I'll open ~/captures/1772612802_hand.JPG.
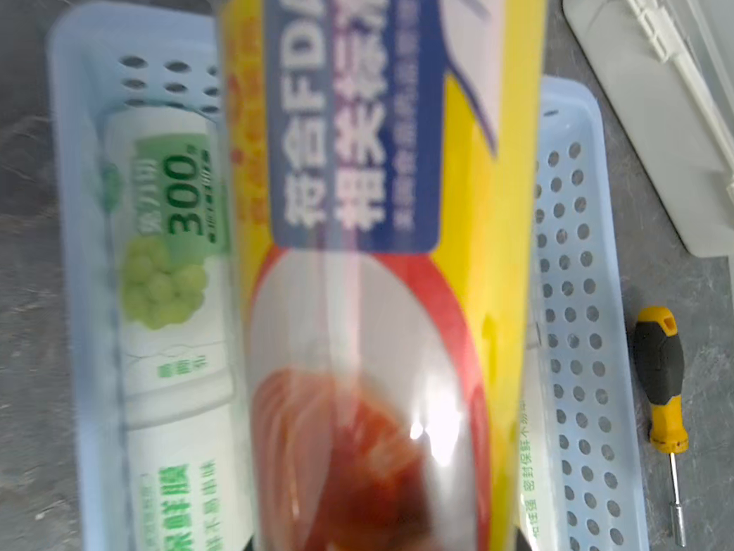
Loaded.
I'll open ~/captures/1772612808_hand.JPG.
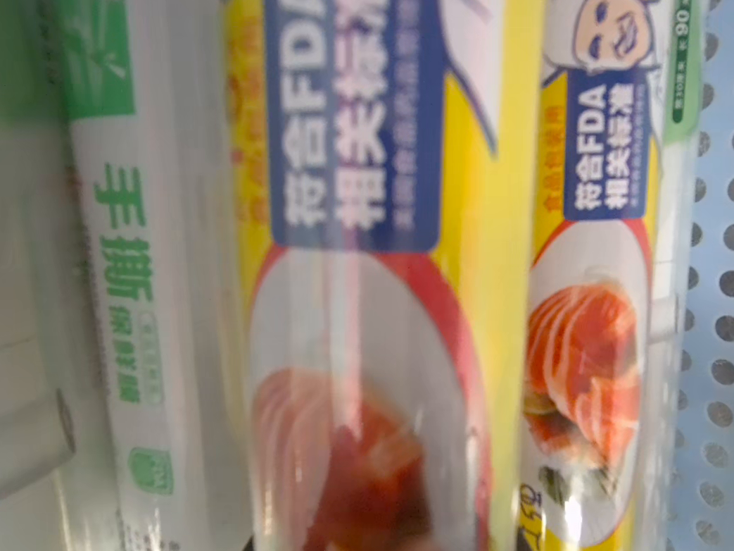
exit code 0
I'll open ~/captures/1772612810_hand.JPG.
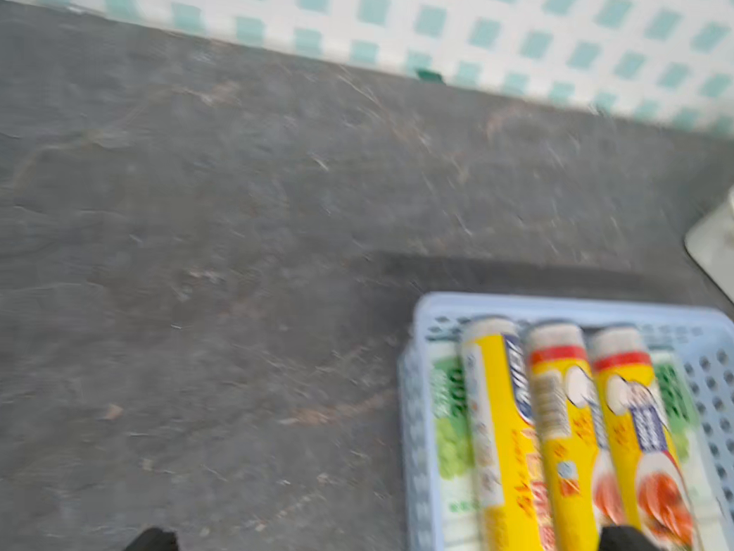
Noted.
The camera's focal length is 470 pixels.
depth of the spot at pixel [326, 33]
approx. 48.6 centimeters

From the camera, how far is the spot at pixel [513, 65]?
approx. 53.4 centimeters

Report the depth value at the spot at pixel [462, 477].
approx. 29.3 centimeters

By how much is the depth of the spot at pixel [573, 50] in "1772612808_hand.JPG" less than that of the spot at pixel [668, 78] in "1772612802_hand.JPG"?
25.1 centimeters

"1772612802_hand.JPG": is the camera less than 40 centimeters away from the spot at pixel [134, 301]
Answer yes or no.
yes

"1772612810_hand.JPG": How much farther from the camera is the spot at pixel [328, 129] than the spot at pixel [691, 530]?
approx. 17.7 centimeters

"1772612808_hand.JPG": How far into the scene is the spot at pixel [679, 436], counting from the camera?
approx. 18.0 centimeters

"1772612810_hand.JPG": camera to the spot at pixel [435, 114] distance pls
approx. 49.3 centimeters

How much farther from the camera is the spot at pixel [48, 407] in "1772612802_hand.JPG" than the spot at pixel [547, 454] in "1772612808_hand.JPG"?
10.3 centimeters

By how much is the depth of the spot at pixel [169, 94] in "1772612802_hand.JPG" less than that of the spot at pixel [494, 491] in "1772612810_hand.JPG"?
8.2 centimeters

